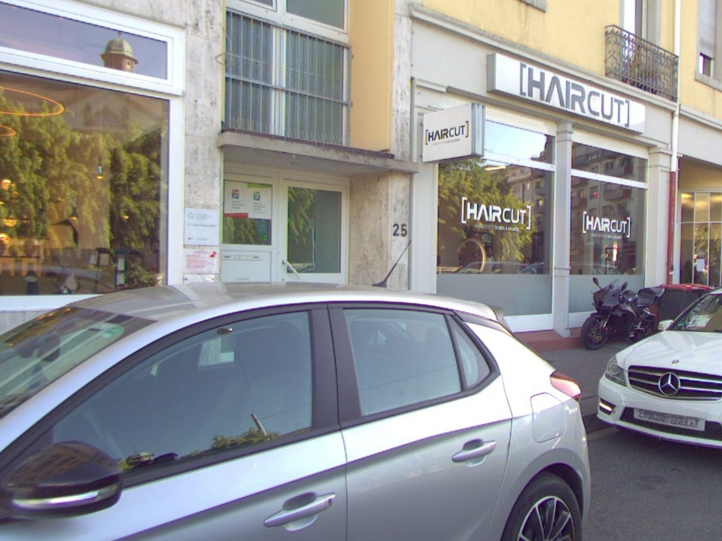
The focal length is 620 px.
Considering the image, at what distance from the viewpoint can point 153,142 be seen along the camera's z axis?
7.16 metres

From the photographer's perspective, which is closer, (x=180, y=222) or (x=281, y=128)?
(x=180, y=222)

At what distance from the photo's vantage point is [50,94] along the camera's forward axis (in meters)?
6.54

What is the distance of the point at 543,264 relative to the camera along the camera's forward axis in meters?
10.2

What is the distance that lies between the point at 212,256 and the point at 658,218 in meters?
8.91

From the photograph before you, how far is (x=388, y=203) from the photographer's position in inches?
305

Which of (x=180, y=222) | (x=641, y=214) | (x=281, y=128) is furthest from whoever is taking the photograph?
(x=641, y=214)

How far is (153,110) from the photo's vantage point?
7235 mm

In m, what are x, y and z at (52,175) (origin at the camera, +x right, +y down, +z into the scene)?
(-5.49, -1.65, 11.75)

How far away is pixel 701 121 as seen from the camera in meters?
12.4

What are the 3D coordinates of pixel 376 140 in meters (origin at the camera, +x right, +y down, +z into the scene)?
(0.21, -1.58, 7.87)

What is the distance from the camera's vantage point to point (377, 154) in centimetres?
730

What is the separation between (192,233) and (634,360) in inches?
172

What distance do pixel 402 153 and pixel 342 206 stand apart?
3.65 ft

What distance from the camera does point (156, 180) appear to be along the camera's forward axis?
275 inches

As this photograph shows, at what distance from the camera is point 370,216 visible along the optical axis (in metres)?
8.03

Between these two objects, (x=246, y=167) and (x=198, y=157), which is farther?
(x=246, y=167)

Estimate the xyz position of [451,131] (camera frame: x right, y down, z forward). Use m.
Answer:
(1.12, -1.64, 7.52)

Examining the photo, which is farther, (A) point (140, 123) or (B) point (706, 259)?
(B) point (706, 259)

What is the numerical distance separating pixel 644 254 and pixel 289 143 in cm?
818

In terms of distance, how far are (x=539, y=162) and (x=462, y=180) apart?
5.91 metres

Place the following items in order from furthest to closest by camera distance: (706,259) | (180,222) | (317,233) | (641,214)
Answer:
1. (706,259)
2. (641,214)
3. (317,233)
4. (180,222)

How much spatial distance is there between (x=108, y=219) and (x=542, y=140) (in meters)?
6.58
